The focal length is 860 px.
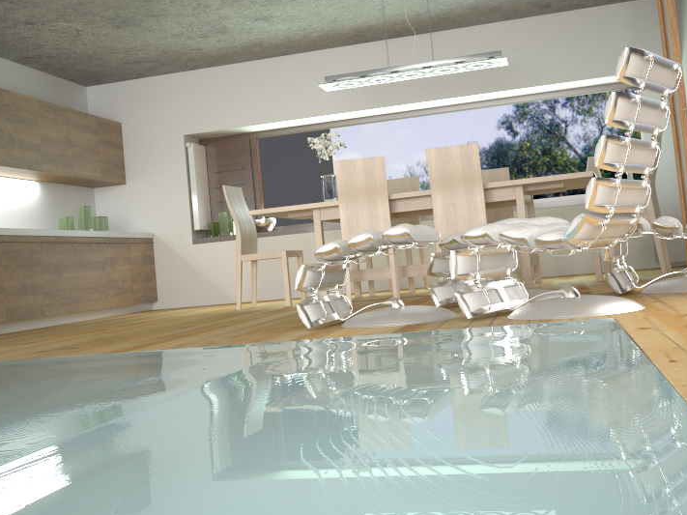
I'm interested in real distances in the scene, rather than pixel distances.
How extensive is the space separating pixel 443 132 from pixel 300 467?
302 inches

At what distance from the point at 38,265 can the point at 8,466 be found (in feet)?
19.1

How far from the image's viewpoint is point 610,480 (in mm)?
1017

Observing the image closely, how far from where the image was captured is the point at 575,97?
8.35m

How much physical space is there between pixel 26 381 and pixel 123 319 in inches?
176

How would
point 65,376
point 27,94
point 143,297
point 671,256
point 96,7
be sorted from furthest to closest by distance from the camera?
1. point 143,297
2. point 27,94
3. point 671,256
4. point 96,7
5. point 65,376

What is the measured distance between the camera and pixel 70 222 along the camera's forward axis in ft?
25.8

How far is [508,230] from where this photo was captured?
11.2 feet

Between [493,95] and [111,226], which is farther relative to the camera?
[111,226]

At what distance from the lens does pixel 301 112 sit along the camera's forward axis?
8554mm

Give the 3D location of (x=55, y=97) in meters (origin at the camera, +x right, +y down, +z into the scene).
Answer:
(-2.90, -1.62, 8.51)

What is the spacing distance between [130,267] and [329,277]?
15.8ft

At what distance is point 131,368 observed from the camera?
2868 mm

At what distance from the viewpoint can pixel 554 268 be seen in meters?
8.01

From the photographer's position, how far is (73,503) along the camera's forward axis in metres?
1.13

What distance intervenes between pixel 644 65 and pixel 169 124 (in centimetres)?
648

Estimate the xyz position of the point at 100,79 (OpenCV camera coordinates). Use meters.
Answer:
(-2.55, -1.86, 8.85)

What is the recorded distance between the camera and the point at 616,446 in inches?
46.4

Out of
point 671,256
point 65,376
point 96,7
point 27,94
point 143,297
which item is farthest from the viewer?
point 143,297

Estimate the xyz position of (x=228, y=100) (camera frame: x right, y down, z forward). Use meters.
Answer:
(-1.18, -1.62, 8.73)

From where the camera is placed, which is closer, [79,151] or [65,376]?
[65,376]

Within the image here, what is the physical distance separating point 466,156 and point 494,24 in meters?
2.86

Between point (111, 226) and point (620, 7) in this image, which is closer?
point (620, 7)
